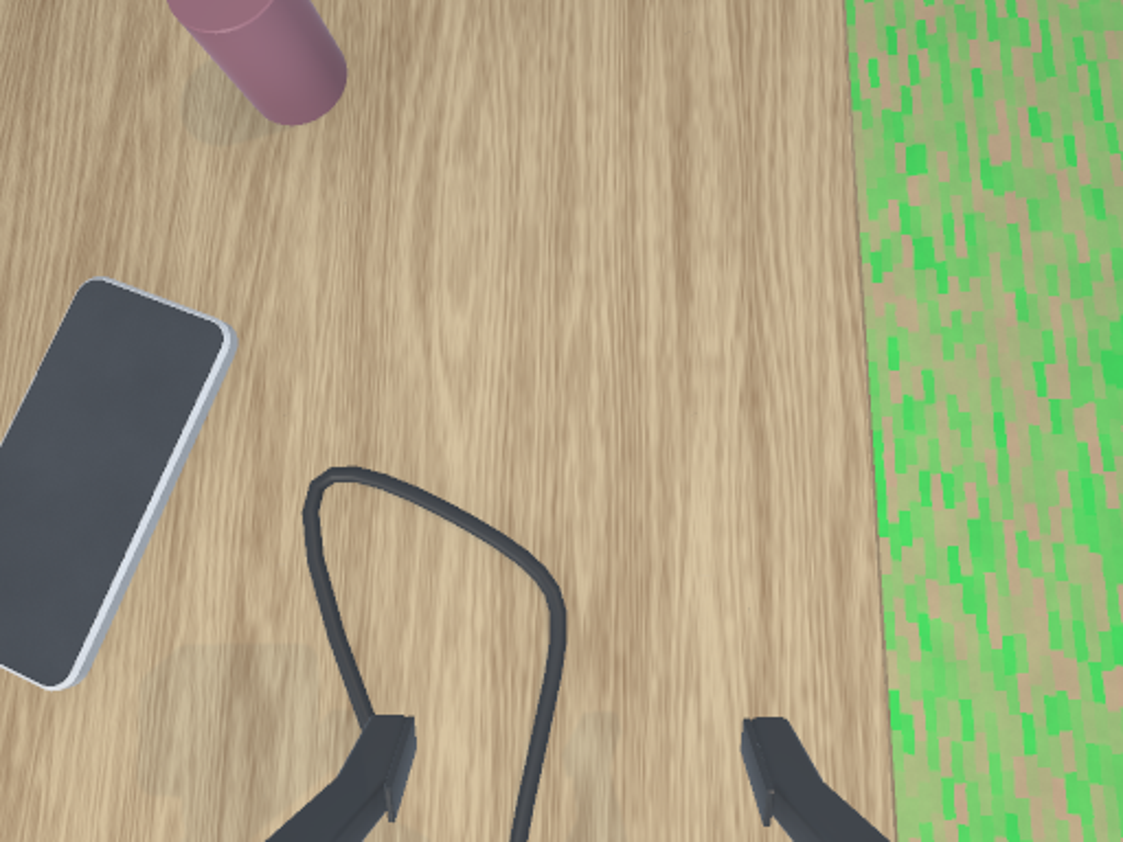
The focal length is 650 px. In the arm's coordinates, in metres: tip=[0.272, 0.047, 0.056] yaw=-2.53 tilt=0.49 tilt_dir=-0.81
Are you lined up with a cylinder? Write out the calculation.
Cylinder: pixel (270, 53)
Where the gripper would land: (595, 661)
Gap right in the image: about -0.116 m
Gap up in the image: about 0.218 m
Image right, in the arm's axes = (cos(yaw), sin(yaw)) = (cos(-2.53), sin(-2.53)) = (-0.819, -0.574)
Image up, in the arm's axes = (-sin(yaw), cos(yaw)) = (0.574, -0.819)
Move = gap right * image right + gap up * image up = -0.116 * (-0.819, -0.574) + 0.218 * (0.574, -0.819) = (0.220, -0.112) m
Goal = tip + move = (0.272, 0.047) + (0.220, -0.112) = (0.492, -0.065) m
Distance to move = sqrt(0.220^2 + (-0.112)^2) = 0.247 m
Lined up (within 0.02 m)? 0.247 >= 0.02, so no
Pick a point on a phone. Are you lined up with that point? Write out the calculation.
Phone: pixel (97, 468)
Where the gripper would land: (595, 661)
Gap right in the image: about -0.192 m
Gap up in the image: about 0.069 m
Image right, in the arm's axes = (cos(yaw), sin(yaw)) = (cos(-2.53), sin(-2.53)) = (-0.819, -0.574)
Image up, in the arm's axes = (-sin(yaw), cos(yaw)) = (0.574, -0.819)
Move = gap right * image right + gap up * image up = -0.192 * (-0.819, -0.574) + 0.069 * (0.574, -0.819) = (0.197, 0.054) m
Goal = tip + move = (0.272, 0.047) + (0.197, 0.054) = (0.469, 0.101) m
Distance to move = sqrt(0.197^2 + 0.054^2) = 0.204 m
Lined up (within 0.02 m)? 0.204 >= 0.02, so no
